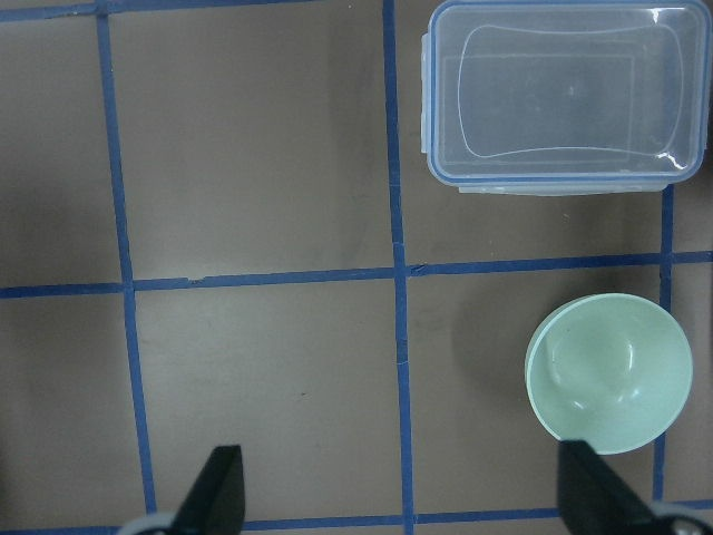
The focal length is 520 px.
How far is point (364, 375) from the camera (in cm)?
47.8
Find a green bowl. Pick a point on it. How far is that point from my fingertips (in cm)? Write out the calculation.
Where the fingertips would meet: at (396, 454), depth ≈ 16.0 cm
Green bowl: at (607, 362), depth ≈ 46.7 cm
Forward = object depth - fingertip depth = 46.7 - 16.0 = 30.7 cm
Right of the fingertips ≈ 21.3 cm
Down from the fingertips ≈ 2.8 cm
Straight-line distance = √(forward² + right² + down²) = √(30.7² + 21.3² + 2.8²) = 37.5 cm
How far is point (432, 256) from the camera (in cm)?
46.3
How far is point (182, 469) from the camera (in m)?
0.49
